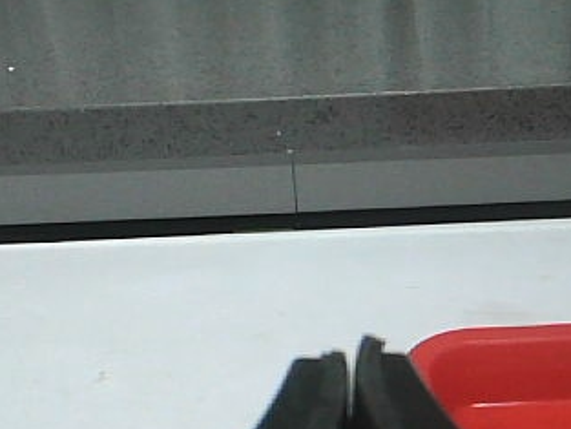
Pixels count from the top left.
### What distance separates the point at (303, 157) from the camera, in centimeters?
Approximately 61.1cm.

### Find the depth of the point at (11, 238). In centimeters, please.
Depth: 64.8cm.

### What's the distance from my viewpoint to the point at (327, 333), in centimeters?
About 50.6cm from the camera.

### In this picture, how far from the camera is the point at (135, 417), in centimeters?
The point at (135, 417) sits about 44.8cm away.

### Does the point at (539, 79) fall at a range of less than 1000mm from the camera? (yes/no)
Yes.

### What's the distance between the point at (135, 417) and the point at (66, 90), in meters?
Around 0.283m, point to point.

